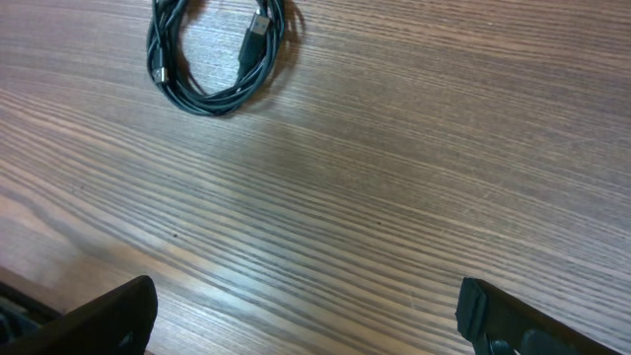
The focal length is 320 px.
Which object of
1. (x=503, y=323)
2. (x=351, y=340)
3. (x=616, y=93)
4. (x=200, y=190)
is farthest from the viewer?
(x=200, y=190)

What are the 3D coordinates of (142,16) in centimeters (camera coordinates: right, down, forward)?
(-16.1, -15.2, 30.1)

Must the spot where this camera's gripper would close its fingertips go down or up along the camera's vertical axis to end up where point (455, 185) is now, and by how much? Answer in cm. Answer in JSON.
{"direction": "up", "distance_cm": 2.8}

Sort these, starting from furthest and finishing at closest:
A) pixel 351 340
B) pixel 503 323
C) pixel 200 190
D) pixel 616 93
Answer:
pixel 200 190, pixel 351 340, pixel 616 93, pixel 503 323

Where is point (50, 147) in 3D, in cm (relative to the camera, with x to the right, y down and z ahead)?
(-28.7, -3.2, 34.7)

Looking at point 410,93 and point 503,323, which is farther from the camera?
point 410,93

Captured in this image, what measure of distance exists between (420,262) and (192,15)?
28.6 cm

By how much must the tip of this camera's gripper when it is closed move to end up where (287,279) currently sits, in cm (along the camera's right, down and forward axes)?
(-2.1, 5.4, 18.0)

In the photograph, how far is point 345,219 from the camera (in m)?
0.257

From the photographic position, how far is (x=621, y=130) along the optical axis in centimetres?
20.1

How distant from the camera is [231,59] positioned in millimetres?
277

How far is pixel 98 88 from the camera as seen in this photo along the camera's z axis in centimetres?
32.2

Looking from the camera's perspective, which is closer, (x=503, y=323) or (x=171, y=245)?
(x=503, y=323)

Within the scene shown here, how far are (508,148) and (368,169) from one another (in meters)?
0.098

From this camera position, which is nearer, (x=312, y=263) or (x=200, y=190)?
(x=312, y=263)

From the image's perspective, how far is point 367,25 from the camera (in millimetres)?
242

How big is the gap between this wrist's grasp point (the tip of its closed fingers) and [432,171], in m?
0.171

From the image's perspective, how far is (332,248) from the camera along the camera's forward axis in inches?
10.30

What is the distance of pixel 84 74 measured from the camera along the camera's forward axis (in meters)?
0.326

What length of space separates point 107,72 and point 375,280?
1.055ft

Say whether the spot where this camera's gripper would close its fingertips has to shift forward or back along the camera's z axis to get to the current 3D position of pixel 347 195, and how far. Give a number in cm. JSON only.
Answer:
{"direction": "forward", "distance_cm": 16.0}

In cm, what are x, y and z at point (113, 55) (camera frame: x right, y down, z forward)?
(-19.6, -12.0, 31.4)

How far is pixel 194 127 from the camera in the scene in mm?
292

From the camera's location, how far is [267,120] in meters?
0.271

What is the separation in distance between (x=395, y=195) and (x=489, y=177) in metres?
0.066

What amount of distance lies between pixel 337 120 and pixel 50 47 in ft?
1.061

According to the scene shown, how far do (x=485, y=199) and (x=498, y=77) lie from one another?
85 mm
